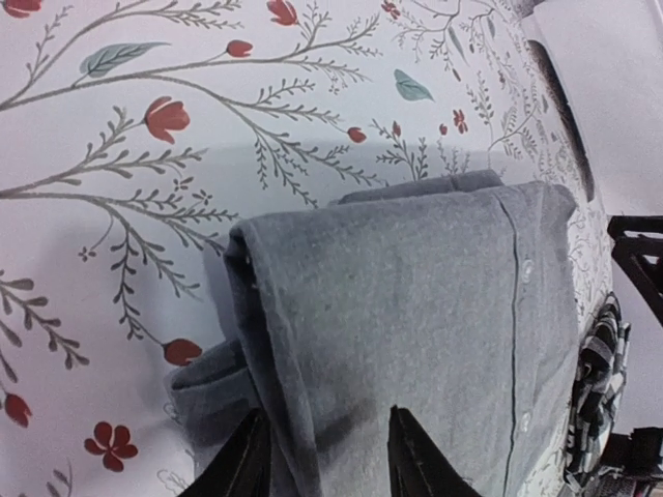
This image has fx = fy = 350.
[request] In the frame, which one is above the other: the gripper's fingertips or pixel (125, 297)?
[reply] pixel (125, 297)
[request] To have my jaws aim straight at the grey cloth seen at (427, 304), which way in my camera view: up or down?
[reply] up
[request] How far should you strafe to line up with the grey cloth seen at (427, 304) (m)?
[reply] right: 0.031 m
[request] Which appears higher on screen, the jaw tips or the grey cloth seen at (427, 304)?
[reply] the grey cloth seen at (427, 304)
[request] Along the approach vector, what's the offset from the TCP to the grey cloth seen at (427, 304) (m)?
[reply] 0.028 m
